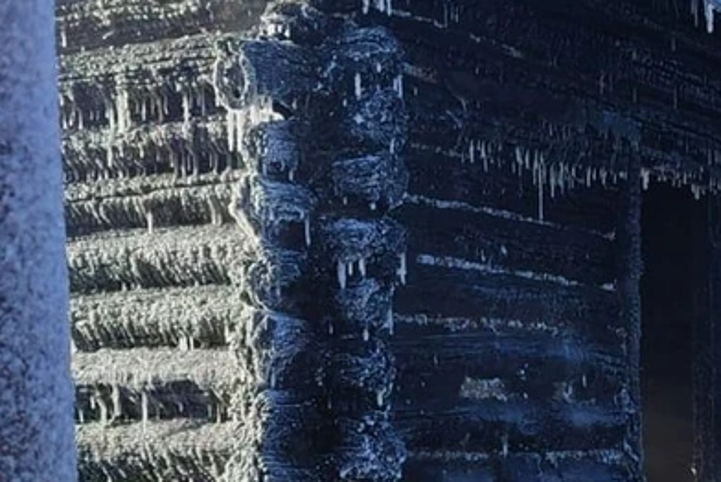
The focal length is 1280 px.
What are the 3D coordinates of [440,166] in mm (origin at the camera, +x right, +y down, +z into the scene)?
(368, -336, 5852)

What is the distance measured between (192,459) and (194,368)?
1.21 feet

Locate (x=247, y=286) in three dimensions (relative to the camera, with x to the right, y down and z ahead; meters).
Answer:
(-0.43, 0.18, 5.00)

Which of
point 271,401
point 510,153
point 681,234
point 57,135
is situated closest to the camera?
point 57,135

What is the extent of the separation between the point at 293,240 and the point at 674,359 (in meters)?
4.31

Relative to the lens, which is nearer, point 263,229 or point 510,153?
point 263,229

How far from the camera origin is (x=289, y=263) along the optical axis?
5063mm

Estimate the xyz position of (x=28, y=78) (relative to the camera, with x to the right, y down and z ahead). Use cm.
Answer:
(-49, -24, 200)

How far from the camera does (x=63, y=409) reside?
202 centimetres

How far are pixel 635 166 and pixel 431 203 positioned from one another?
1.44 metres

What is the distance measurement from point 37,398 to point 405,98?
3851 millimetres

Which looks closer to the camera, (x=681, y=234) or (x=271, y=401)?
(x=271, y=401)

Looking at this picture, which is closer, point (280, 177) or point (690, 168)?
point (280, 177)

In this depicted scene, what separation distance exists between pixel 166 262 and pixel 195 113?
632 mm

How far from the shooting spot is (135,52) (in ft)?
18.5

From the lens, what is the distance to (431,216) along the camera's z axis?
580 centimetres

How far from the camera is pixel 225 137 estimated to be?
17.6 ft

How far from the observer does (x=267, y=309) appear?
4971mm

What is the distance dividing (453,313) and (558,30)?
1.54 metres

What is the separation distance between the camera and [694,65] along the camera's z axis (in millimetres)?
7081

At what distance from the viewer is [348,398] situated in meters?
5.09

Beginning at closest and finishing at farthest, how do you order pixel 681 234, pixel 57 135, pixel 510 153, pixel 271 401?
pixel 57 135
pixel 271 401
pixel 510 153
pixel 681 234

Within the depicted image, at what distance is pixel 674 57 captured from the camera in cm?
694
